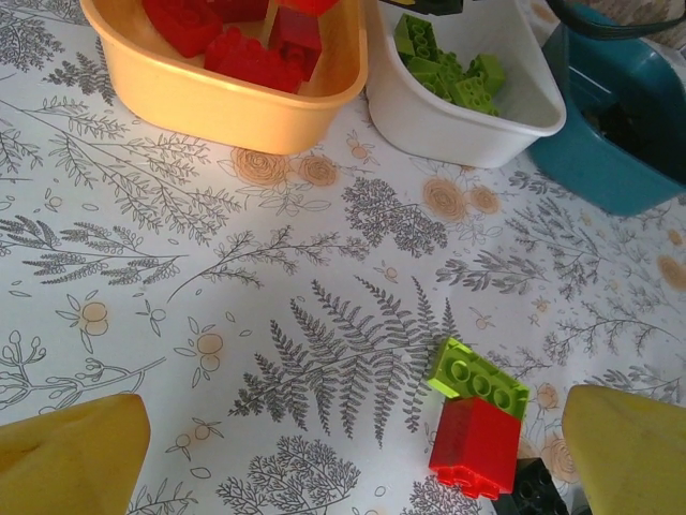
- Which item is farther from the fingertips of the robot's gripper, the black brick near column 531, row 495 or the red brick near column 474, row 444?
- the black brick
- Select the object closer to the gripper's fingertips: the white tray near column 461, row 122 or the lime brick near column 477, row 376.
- the lime brick
